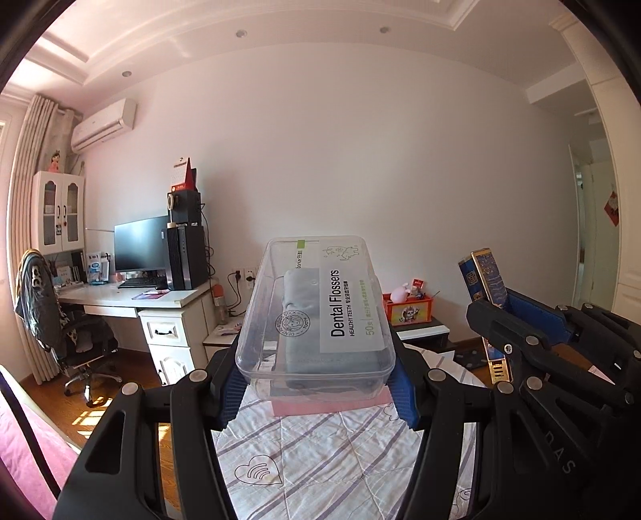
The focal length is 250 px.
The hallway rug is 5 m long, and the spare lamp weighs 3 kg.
Input: please estimate depth for pixel (296, 76)
Report lengths in m.
Output: 1.46 m.
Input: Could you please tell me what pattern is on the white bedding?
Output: It has greyish stripes and a heart design.
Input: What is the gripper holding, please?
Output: A clear plastic dental flossers box
Input: I'd like the distance from the camera to the striped bed sheet at (320, 460). Report lengths in m.
Output: 0.28 m.
Input: Distance from the blue-and-gold box at (486, 276) to the red box at (406, 312), in m?
Output: 1.47 m.
Input: Please verify whether the lens is less than 0.6 m from the red box at (406, 312). Return a boolean.
Output: False
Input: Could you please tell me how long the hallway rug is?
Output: 5 m
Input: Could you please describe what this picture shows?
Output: A black gripper holds a clear plastic container in a bedroom with a bed, a desk with a monitor, an office chair and a wall-mounted air conditioner.
